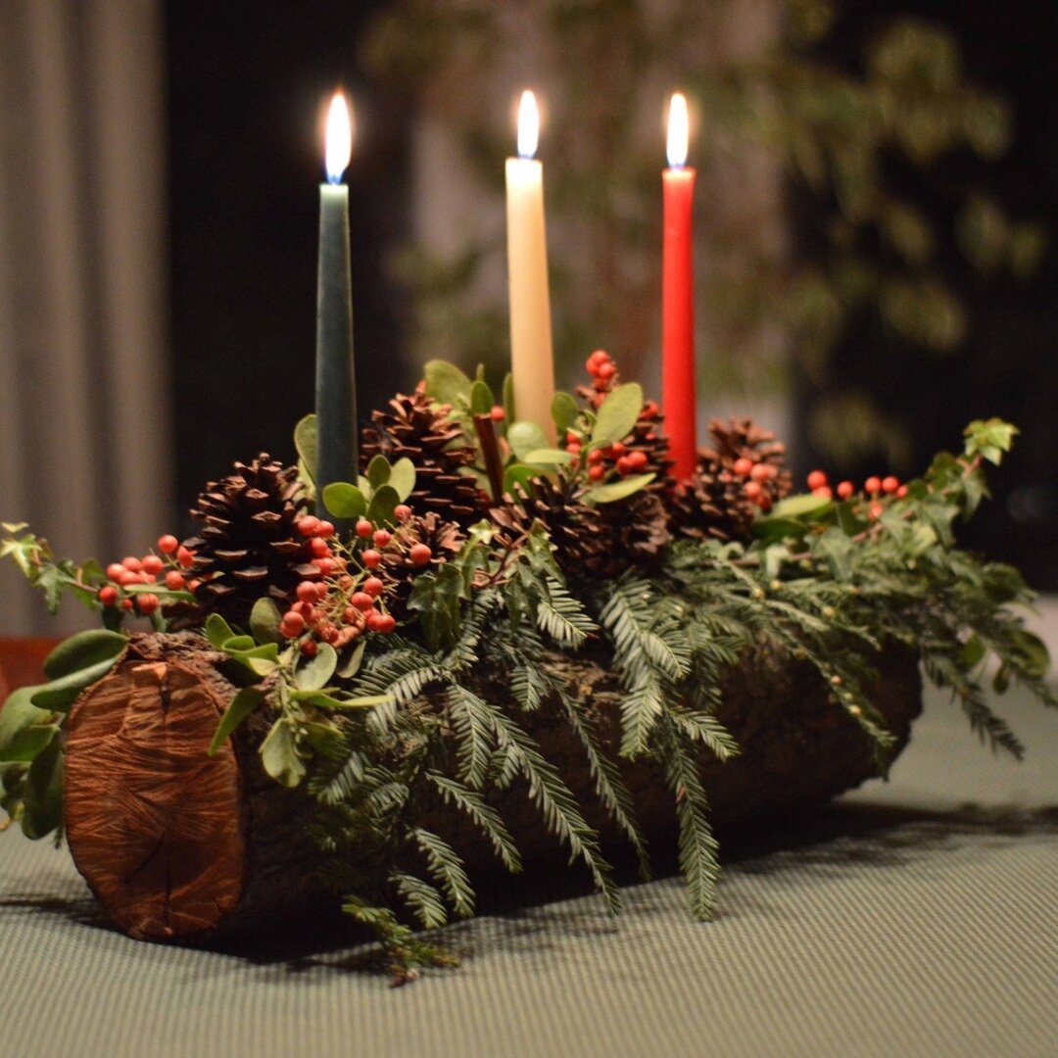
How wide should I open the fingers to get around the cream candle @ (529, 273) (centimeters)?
2.0 cm
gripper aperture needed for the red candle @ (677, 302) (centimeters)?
1.9 cm
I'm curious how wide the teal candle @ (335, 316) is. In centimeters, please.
1.8 cm
